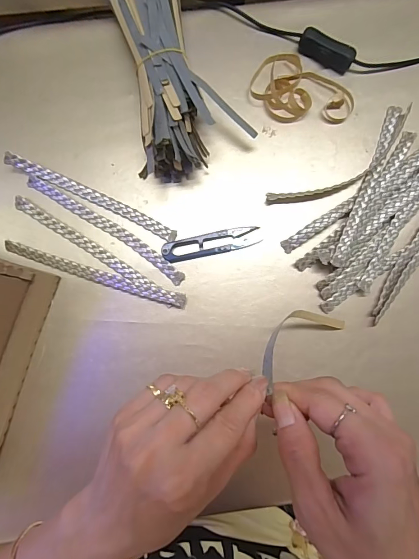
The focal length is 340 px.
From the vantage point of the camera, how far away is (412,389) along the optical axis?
13.58 inches

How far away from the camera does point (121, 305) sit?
350 millimetres

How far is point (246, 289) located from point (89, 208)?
0.18m

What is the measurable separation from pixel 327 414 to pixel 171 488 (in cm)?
8.9

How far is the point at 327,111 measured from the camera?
0.37 m

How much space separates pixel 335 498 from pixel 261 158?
0.31m

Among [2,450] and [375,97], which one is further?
[375,97]

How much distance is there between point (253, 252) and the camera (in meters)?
0.35

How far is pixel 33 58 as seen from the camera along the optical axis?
0.38 m

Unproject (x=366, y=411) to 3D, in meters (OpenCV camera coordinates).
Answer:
(0.088, 0.074, 0.193)

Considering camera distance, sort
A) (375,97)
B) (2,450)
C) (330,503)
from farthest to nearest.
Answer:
1. (375,97)
2. (2,450)
3. (330,503)

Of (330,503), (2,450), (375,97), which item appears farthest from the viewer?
(375,97)

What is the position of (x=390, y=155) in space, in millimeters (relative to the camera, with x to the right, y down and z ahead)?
(192, -131, 363)

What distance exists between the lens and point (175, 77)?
0.33 metres

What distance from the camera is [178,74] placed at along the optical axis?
32.6 cm

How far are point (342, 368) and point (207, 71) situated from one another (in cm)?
35.0

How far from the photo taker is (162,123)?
1.037ft

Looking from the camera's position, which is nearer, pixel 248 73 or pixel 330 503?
pixel 330 503

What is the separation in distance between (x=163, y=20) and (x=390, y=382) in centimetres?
41.8

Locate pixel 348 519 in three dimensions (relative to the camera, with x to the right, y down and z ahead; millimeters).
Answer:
(68, 117, 167)

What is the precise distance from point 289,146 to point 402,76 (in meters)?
0.15

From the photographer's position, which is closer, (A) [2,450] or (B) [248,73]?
(A) [2,450]

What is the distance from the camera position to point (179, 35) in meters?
0.34
